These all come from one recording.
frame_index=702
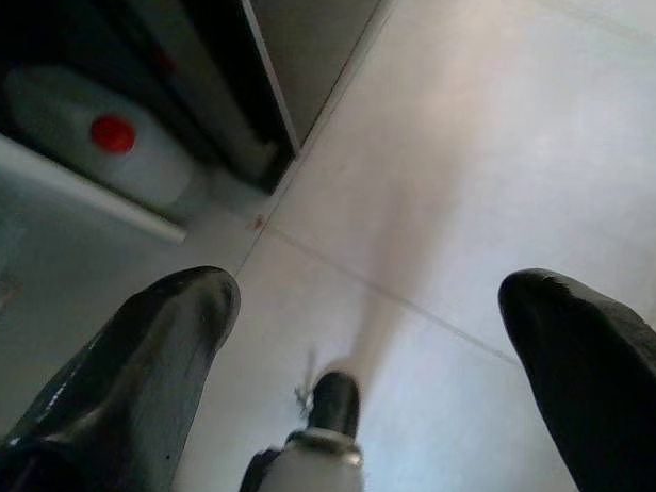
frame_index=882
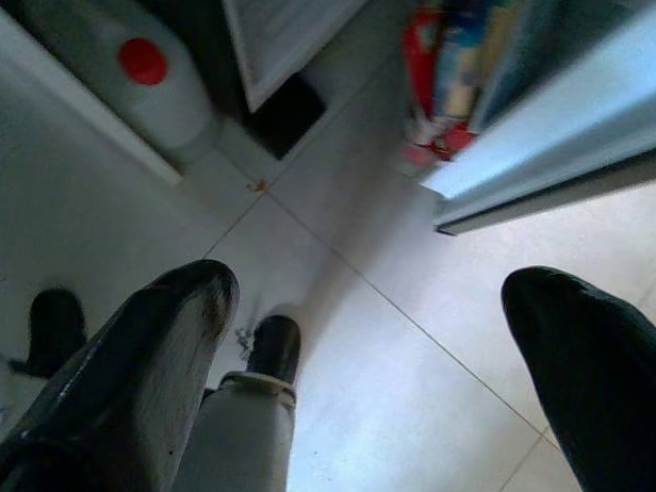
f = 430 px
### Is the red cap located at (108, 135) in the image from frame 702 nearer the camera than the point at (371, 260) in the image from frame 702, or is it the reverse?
The red cap located at (108, 135) in the image from frame 702, it seems.

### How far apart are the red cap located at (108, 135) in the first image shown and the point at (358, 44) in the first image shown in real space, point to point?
About 45.0 centimeters apart.

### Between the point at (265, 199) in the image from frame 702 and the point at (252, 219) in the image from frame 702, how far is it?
3.9 centimeters or so.

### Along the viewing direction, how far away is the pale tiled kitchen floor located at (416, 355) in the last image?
Roughly 66.3 centimeters.

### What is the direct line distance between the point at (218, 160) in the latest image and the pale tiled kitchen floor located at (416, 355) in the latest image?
Estimated: 43.0 centimeters.

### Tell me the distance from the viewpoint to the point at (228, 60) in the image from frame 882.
It's about 50.7 centimeters away.

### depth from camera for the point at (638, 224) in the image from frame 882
I'd estimate 72.1 centimeters.

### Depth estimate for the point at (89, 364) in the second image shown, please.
The point at (89, 364) in the second image shown sits about 6.1 centimeters away.

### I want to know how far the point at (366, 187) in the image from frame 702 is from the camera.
Its depth is about 67.9 centimeters.

